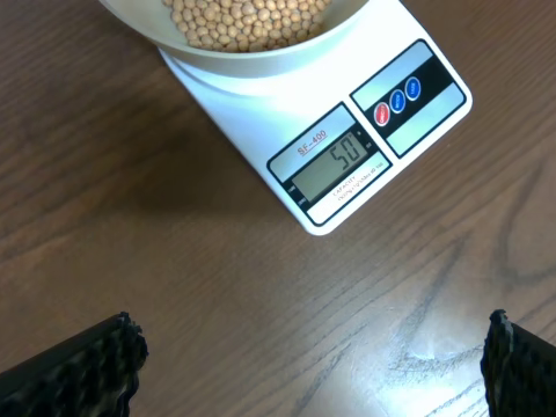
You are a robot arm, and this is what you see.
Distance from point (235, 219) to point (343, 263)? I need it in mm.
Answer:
81 mm.
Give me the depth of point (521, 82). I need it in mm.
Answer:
268 mm.
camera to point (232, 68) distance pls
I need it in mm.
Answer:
193 mm.
